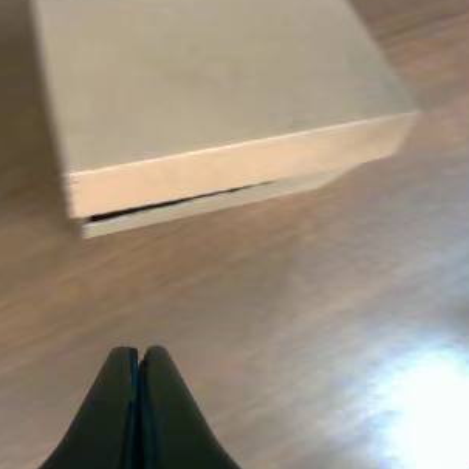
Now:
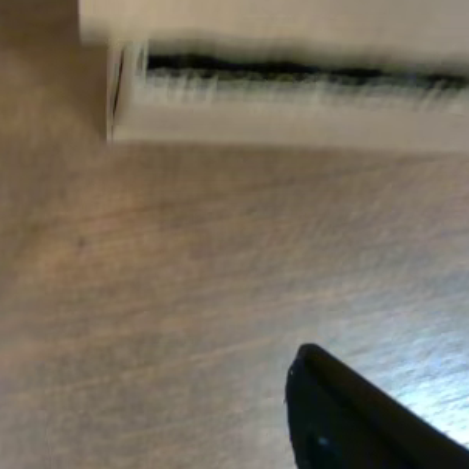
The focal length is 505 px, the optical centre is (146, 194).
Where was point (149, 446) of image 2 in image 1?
hidden
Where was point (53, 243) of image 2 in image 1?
[71, 288]
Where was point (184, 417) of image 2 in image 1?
[142, 346]
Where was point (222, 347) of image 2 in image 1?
[151, 313]
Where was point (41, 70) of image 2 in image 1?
[49, 220]
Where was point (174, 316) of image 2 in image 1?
[127, 305]
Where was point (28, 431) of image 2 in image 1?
[79, 368]
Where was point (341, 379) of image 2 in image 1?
on the gripper
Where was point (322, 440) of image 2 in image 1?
on the gripper
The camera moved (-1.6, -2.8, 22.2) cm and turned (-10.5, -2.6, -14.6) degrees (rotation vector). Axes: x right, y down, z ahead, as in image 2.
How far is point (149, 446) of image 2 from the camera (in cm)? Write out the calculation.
In image 1: hidden, so can't triangulate
Depth by eye ≈ 15.2 cm
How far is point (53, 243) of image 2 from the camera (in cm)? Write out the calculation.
In image 1: (71, 288)
Lens distortion: small
Without the rotation = (71, 288) rotated by (10.5, 2.6, 14.6) degrees = (86, 177)
Parallax in y = 177 − 243 = -66 px
Pixels from centre = 177 − 194 = -17 px
Depth = (focal length × move down − pixels from centre × move ahead) ÷ parallax = (505 × (-2.8) − (-17) × 22.2) ÷ (-66) = (-1414 − (-377.4)) ÷ (-66) = -1036.6 ÷ (-66) = 15.7 cm
